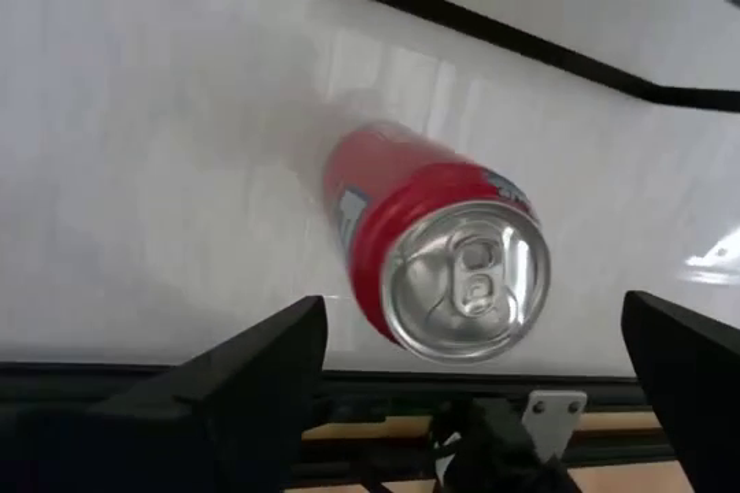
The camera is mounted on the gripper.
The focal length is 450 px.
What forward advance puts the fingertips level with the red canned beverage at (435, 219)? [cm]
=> 2.0 centimetres
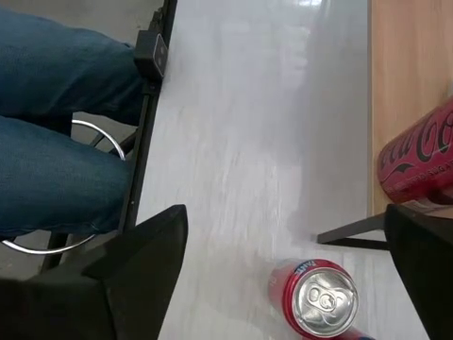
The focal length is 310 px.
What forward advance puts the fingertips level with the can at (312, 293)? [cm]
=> 9.8 centimetres
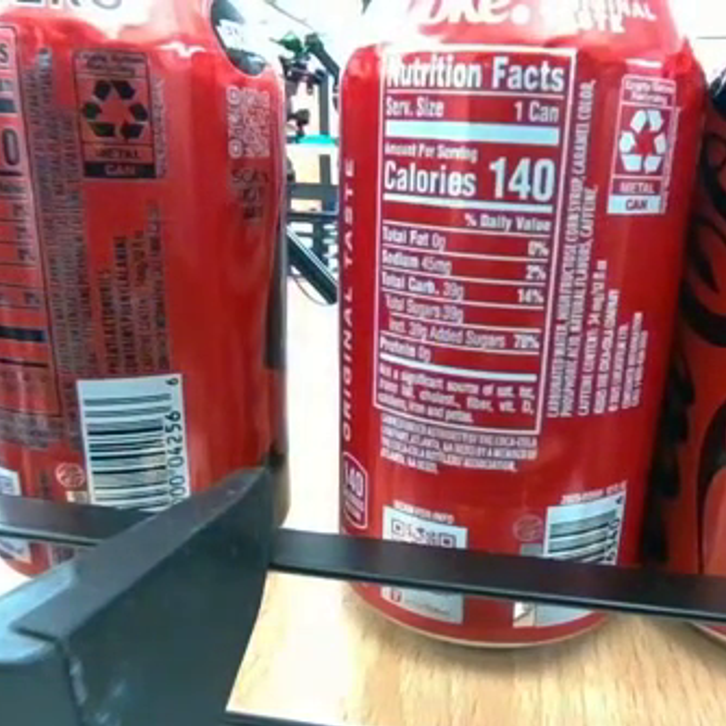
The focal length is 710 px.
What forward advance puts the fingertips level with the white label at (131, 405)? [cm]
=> 4.3 centimetres
